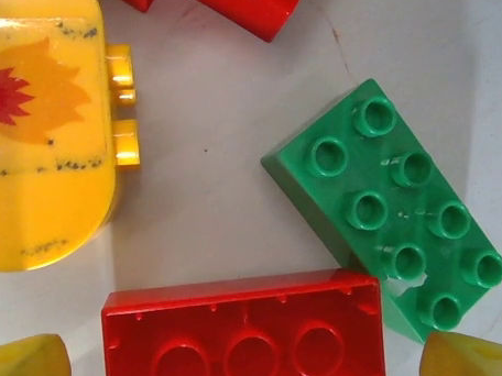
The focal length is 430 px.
If the green lego seen at (358, 174) were picked up and set down at the red lego seen at (235, 357), it would have traveled across the image to the left.
With respect to the red lego seen at (235, 357), the rounded yellow lego seen at (10, 146) is positioned to the left in the frame.
the on-screen vertical direction for getting the rounded yellow lego seen at (10, 146) to the red lego seen at (235, 357) is down
The answer for where the red lego seen at (235, 357) is vertically in the image relative to the green lego seen at (358, 174) is down.
